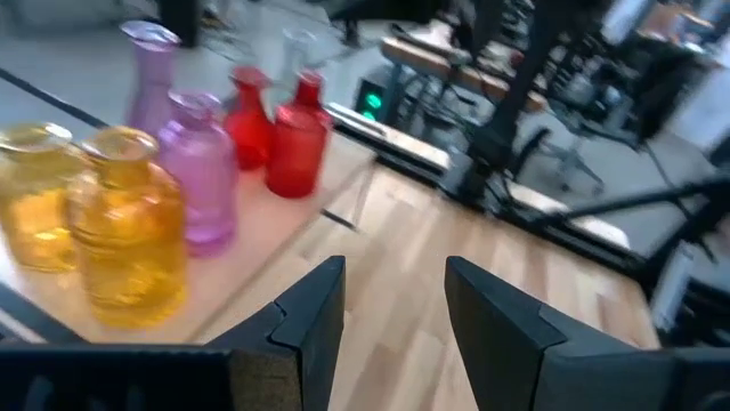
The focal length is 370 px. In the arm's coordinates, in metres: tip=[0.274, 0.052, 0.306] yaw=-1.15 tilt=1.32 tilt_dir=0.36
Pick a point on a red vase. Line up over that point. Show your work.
Red vase: pixel (249, 127)
Spot straight below the gripper: below the picture
Gap right in the picture ~ -0.115 m
Gap up in the picture ~ 0.294 m
Picture right, in the arm's axes = (cos(yaw), sin(yaw)) = (cos(-1.15), sin(-1.15)) = (0.408, -0.913)
Picture up, in the arm's axes = (-sin(yaw), cos(yaw)) = (0.913, 0.408)
Move = gap right * picture right + gap up * picture up = -0.115 * (0.408, -0.913) + 0.294 * (0.913, 0.408) = (0.222, 0.225) m
New position = tip + move = (0.274, 0.052) + (0.222, 0.225) = (0.496, 0.277) m
Length of the move = sqrt(0.222**2 + 0.225**2) = 0.316 m
Lined up before moving (within 0.02 m)? 0.316 >= 0.02, so no
